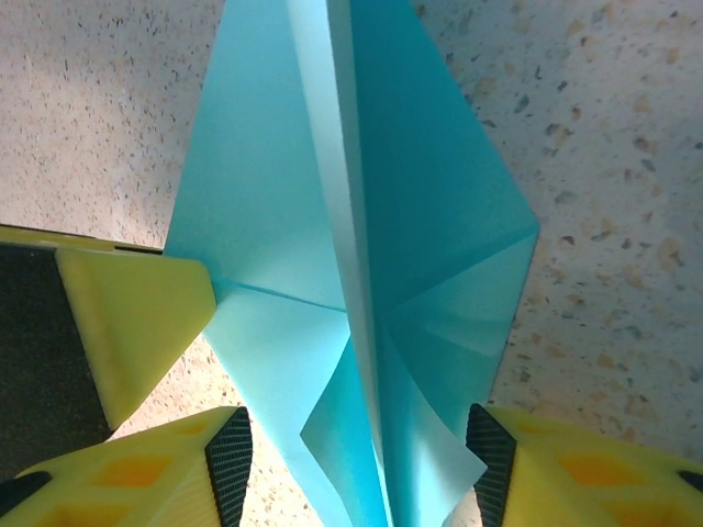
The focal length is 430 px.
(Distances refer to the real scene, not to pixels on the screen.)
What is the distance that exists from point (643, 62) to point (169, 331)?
0.105 meters

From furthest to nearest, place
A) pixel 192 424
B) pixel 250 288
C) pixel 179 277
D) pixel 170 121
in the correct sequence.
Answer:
pixel 170 121
pixel 250 288
pixel 179 277
pixel 192 424

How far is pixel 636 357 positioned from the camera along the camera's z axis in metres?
0.080

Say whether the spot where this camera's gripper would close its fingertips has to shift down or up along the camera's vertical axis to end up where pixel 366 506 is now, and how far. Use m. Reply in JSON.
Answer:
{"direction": "down", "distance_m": 0.022}

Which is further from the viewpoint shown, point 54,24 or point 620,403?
point 54,24

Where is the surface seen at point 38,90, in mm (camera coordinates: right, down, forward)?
(-186, -105, 252)

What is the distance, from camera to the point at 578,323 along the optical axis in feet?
0.281

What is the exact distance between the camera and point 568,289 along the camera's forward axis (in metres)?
0.086

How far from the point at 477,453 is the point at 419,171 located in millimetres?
62

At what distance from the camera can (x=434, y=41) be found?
0.095 meters

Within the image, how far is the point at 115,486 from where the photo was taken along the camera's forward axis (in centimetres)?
6.1

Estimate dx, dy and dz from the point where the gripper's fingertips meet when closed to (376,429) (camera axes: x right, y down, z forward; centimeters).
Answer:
(0.4, 0.2, 0.5)

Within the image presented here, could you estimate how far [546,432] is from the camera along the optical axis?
0.246 feet

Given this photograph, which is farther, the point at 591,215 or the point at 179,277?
the point at 179,277

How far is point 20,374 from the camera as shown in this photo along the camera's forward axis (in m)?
0.073

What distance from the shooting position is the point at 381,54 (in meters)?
0.099

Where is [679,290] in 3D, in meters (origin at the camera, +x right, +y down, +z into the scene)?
(0.057, 0.004, 0.074)

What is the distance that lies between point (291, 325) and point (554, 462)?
0.079 m

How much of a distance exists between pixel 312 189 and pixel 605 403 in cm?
8.2

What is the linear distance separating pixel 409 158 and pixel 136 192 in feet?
0.480

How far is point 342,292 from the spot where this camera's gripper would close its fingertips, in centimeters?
3.7

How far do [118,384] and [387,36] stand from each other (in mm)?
93

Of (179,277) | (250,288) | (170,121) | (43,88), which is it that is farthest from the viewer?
(43,88)

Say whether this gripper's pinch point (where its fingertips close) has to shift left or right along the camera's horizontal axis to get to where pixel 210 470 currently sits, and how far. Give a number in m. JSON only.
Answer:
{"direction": "left", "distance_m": 0.025}

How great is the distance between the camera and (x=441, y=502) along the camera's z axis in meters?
0.087

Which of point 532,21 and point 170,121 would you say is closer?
point 532,21

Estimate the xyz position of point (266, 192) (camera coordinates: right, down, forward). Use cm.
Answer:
(-2.4, -2.1, 11.9)
